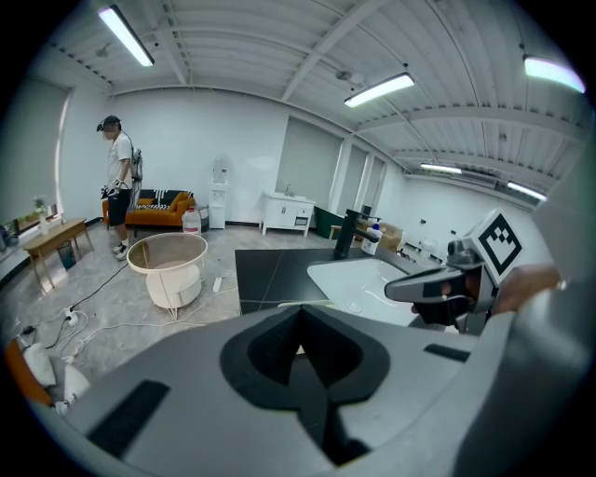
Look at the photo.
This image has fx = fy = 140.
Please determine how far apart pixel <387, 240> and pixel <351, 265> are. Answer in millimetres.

Somewhere around 2731 mm.

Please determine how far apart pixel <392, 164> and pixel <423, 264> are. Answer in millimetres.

Somewhere around 3154 mm.

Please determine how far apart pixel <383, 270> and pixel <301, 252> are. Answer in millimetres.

Somewhere around 387 mm.

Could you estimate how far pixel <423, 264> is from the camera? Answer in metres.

Its depth is about 2.833 m.

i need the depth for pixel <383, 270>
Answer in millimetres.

The camera is 559 mm from pixel <383, 270>.

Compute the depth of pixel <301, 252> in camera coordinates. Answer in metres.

Depth: 0.488 m.

